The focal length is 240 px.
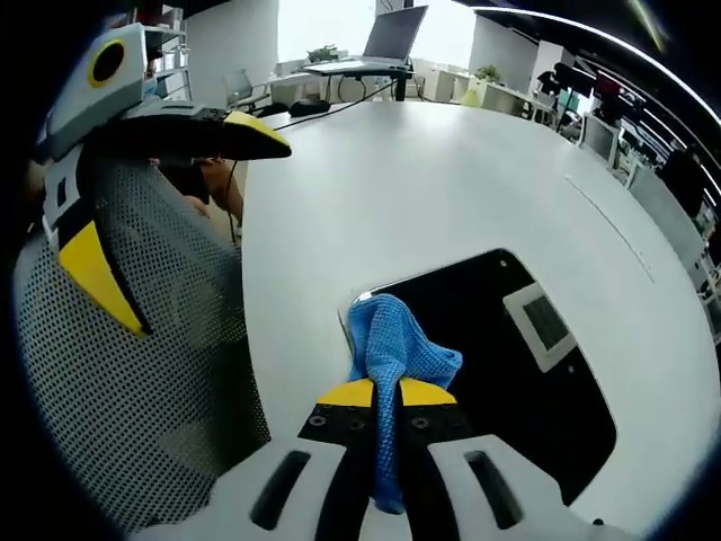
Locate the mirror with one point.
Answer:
(496, 372)

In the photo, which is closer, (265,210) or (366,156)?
(265,210)

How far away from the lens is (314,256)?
0.188 meters

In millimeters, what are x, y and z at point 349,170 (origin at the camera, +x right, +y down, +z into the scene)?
(-30, -126, 272)

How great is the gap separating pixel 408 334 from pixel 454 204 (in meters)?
0.175

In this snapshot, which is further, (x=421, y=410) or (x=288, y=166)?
(x=288, y=166)

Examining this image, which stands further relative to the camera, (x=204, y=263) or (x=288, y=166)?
(x=288, y=166)

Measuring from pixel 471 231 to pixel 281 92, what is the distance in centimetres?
241.6

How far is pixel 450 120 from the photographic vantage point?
471mm

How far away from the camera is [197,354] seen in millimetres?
127

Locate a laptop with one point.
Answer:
(389, 40)

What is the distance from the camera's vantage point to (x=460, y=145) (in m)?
0.357

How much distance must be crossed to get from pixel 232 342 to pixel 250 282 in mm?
53

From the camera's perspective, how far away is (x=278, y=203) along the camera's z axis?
231mm

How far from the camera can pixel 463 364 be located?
0.442 feet

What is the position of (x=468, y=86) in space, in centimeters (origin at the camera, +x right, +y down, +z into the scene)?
(161.8, -323.3, 291.2)

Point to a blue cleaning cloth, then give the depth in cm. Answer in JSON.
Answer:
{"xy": [392, 352], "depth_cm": 11.0}

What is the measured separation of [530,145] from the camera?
44.8 centimetres

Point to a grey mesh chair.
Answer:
[135,395]

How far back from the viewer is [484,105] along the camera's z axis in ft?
8.919

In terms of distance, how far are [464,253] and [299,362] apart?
0.518 ft
